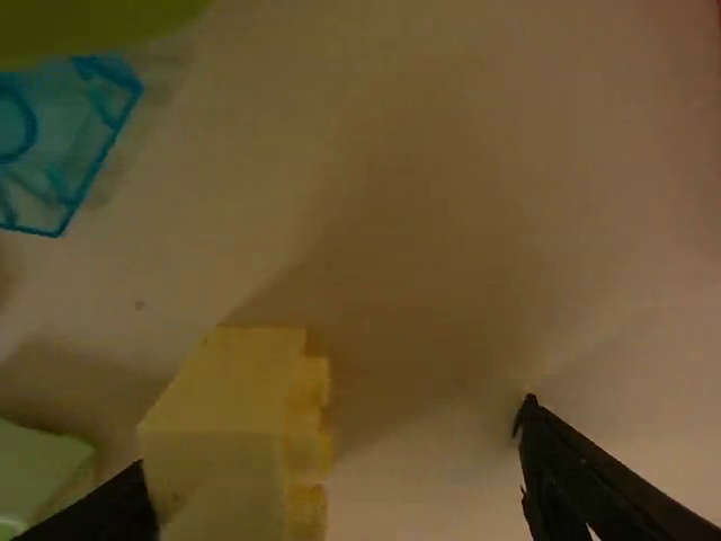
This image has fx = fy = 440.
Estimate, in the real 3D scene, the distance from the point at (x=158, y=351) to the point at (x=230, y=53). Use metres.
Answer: 0.060 m
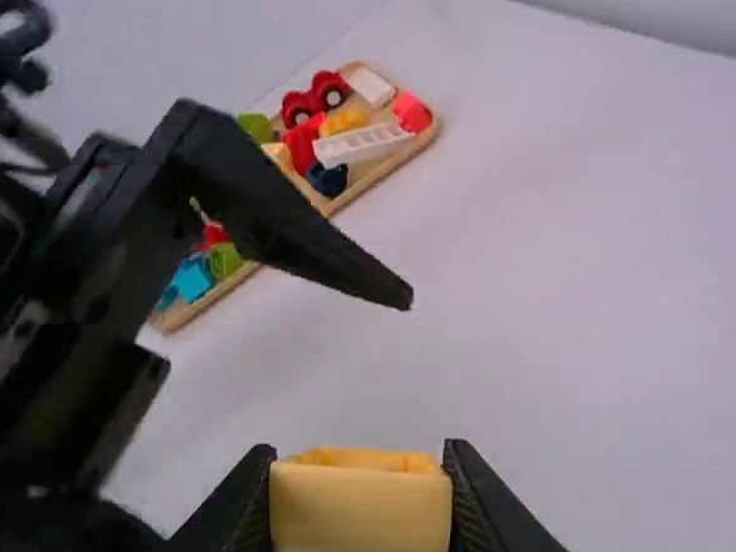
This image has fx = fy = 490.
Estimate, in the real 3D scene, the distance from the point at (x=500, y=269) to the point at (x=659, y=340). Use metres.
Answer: 0.116 m
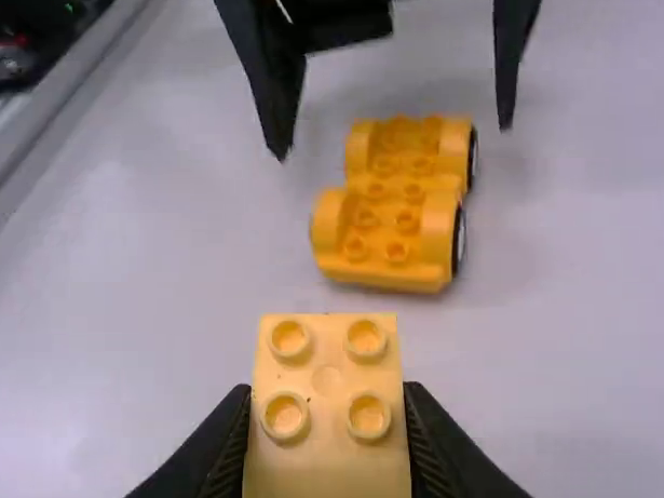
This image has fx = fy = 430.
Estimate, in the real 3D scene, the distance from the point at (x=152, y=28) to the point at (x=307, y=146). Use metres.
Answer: 0.335 m
